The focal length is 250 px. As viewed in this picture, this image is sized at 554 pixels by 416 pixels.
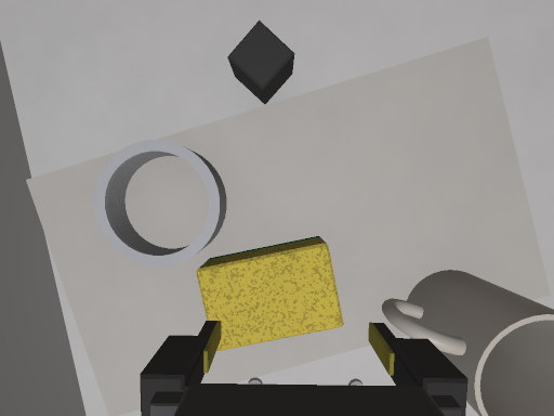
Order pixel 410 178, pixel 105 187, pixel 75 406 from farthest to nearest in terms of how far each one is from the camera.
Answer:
1. pixel 75 406
2. pixel 410 178
3. pixel 105 187

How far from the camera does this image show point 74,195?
0.207 meters

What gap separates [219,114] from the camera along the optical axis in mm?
203

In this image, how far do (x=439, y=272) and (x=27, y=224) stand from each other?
1.438m

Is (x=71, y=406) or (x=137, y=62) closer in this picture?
(x=137, y=62)

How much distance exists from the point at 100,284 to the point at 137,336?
0.054m

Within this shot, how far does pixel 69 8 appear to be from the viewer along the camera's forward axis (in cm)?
20.0

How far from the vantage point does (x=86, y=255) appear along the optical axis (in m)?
0.210

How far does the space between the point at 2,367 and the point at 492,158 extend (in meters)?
1.769

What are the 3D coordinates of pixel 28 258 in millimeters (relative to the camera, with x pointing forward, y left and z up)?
(1052, 1039, -210)

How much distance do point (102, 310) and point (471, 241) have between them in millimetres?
312

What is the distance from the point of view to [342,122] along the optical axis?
0.201 meters

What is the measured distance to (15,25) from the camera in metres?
0.201

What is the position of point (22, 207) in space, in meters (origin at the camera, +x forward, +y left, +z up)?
(1.040, 1.053, 0.002)

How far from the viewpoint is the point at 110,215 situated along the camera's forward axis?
7.41 inches

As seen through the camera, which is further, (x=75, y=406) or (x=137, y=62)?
(x=75, y=406)

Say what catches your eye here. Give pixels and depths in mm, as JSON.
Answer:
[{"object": "cube", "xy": [262, 62], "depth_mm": 169}, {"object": "sponge", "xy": [271, 293], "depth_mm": 178}, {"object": "mug", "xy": [476, 332], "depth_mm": 142}]

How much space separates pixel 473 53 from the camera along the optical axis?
7.76 inches
